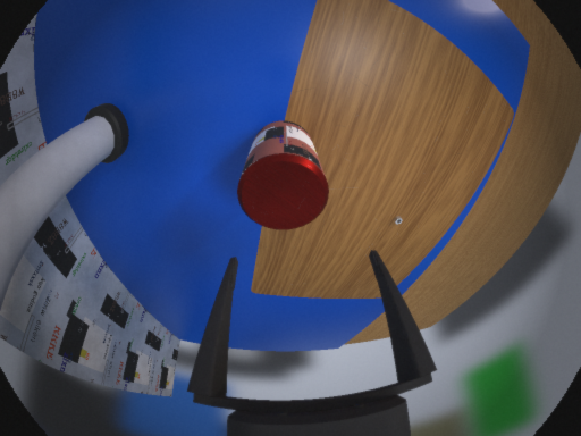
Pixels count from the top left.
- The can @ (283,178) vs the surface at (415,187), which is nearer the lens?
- the can @ (283,178)
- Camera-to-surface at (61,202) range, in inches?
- 9.4 in
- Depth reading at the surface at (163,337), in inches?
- 27.8 in
